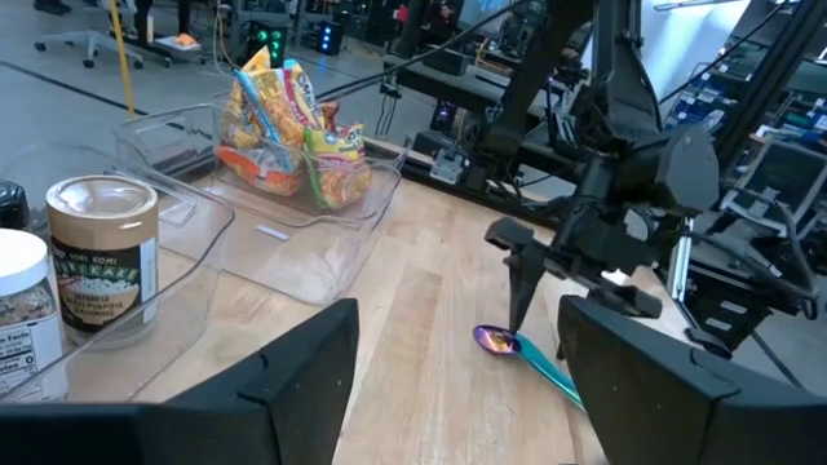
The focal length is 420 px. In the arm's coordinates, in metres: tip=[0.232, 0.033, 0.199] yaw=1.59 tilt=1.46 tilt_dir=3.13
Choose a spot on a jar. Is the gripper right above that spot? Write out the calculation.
Jar: pixel (30, 323)
Going straight down, the gripper lands: below the image
Gap right in the image ≈ -0.183 m
Gap up in the image ≈ 0.084 m
Image right, in the arm's axes = (cos(yaw), sin(yaw)) = (cos(1.59), sin(1.59)) = (-0.019, 1.000)
Image up, in the arm's axes = (-sin(yaw), cos(yaw)) = (-1.000, -0.019)
Move = gap right * image right + gap up * image up = -0.183 * (-0.019, 1.000) + 0.084 * (-1.000, -0.019) = (-0.081, -0.185) m
New position = tip + move = (0.232, 0.033) + (-0.081, -0.185) = (0.151, -0.152) m
Distance to move = sqrt((-0.081)^2 + (-0.185)^2) = 0.202 m
Lined up (within 0.02 m)? 0.202 >= 0.02, so no
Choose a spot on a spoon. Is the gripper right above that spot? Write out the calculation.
Spoon: pixel (504, 342)
Going straight down, the gripper lands: below the image
Gap right in the image ≈ 0.143 m
Gap up in the image ≈ 0.253 m
Image right, in the arm's axes = (cos(yaw), sin(yaw)) = (cos(1.59), sin(1.59)) = (-0.019, 1.000)
Image up, in the arm's axes = (-sin(yaw), cos(yaw)) = (-1.000, -0.019)
Move = gap right * image right + gap up * image up = 0.143 * (-0.019, 1.000) + 0.253 * (-1.000, -0.019) = (-0.256, 0.138) m
New position = tip + move = (0.232, 0.033) + (-0.256, 0.138) = (-0.024, 0.171) m
Distance to move = sqrt((-0.256)^2 + 0.138^2) = 0.291 m
Lined up (within 0.02 m)? 0.291 >= 0.02, so no
